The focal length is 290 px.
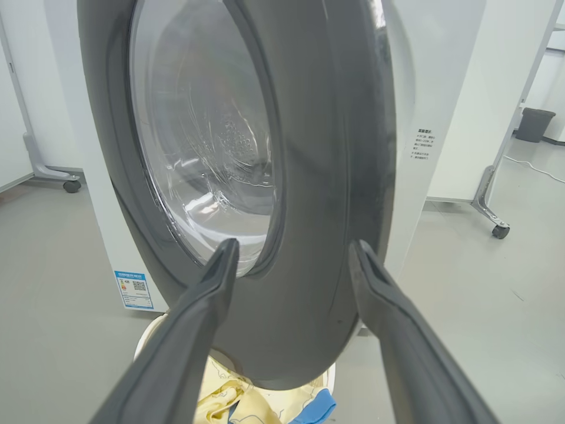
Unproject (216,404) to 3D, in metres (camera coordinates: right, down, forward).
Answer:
(-0.100, 0.294, 0.444)

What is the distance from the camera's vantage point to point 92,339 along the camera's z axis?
620 mm

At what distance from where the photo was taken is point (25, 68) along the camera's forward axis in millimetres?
1028

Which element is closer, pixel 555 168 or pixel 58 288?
pixel 58 288

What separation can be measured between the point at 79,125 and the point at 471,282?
40.71 inches

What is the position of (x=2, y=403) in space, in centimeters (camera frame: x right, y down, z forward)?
(-49.3, 33.6, 49.6)

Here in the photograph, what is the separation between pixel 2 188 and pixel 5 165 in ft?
0.290

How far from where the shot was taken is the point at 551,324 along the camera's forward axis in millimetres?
714

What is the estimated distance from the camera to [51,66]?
1022mm

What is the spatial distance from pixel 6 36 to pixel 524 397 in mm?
1818

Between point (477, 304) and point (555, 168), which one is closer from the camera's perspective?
point (477, 304)

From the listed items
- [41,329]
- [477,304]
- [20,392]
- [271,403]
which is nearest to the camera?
[271,403]

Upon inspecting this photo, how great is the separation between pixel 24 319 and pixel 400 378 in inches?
34.38

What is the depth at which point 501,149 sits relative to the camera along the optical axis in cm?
111.8

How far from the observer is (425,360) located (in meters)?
0.063

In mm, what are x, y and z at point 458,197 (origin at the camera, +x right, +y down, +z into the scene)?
(761, -60, 1218)

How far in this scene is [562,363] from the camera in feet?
2.016

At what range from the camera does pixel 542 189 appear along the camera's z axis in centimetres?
155.4

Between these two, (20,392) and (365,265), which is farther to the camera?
(20,392)

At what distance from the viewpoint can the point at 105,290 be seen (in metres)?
0.742

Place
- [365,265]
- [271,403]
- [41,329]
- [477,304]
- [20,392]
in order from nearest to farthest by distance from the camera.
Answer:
1. [365,265]
2. [271,403]
3. [20,392]
4. [41,329]
5. [477,304]

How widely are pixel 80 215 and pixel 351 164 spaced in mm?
1199

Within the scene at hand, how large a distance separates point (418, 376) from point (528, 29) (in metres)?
1.336
